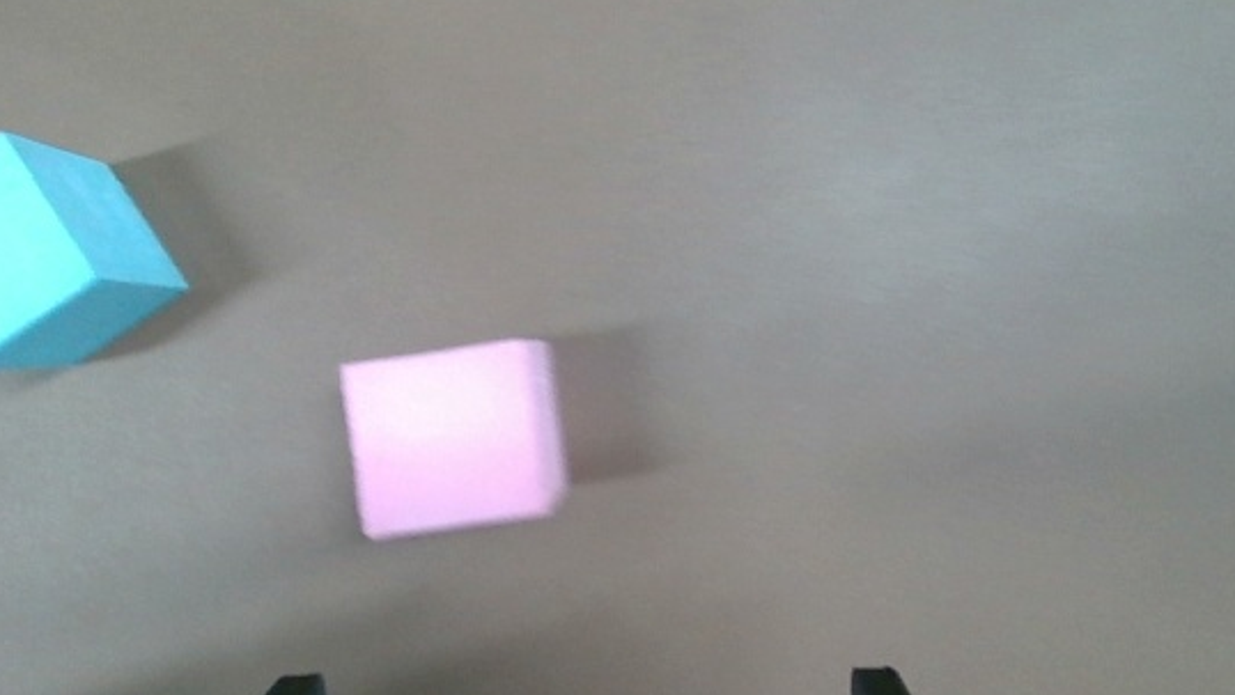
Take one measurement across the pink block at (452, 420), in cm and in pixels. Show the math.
Actual size ≈ 5.9 cm
Edges: (442, 351), (468, 526)
Apparent size = √((468 - 442)² + (526 - 351)²) = 177 px
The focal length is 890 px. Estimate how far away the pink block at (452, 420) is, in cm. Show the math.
Depth = focal length × actual size / apparent size = 890 × 5.9 / 177 = 29.7 cm
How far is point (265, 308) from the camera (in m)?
0.359
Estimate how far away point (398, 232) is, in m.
0.357
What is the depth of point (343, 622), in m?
0.358
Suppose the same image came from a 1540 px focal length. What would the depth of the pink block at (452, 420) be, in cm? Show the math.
Depth = focal length × actual size / apparent size = 1540 × 5.9 / 177 = 51.3 cm
